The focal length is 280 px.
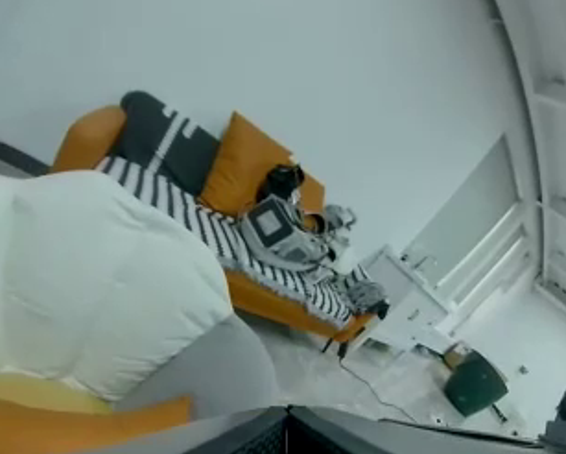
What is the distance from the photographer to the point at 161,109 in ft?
4.141

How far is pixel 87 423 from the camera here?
283mm

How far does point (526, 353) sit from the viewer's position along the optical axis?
4047 millimetres

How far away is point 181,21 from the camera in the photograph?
1.146m

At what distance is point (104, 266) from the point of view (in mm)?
445

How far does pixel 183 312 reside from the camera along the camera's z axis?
0.492 m

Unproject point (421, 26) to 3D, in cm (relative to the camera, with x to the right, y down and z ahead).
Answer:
(85.9, -130.4, 151.8)

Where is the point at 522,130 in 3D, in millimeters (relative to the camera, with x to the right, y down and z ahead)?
(2452, -1085, 2338)

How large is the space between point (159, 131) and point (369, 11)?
132.7 centimetres

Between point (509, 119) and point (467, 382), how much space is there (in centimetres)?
293.2

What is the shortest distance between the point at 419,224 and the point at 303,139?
143.7 centimetres

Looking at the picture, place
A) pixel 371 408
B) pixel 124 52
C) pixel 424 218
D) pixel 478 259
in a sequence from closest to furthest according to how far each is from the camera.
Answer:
1. pixel 124 52
2. pixel 371 408
3. pixel 424 218
4. pixel 478 259

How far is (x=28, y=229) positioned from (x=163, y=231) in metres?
0.240

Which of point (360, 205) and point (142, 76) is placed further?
point (360, 205)

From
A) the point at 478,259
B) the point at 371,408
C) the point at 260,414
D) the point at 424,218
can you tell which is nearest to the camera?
the point at 260,414

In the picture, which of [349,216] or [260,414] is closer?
[260,414]

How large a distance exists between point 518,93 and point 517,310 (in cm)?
461.2

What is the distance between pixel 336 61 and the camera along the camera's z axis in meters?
1.487

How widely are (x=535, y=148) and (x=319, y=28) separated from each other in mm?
2961

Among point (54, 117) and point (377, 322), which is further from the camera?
point (377, 322)

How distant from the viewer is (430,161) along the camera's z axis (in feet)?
6.831

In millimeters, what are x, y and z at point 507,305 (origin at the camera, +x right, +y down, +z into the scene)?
(4650, 1487, 4661)

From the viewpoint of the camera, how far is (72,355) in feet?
1.370
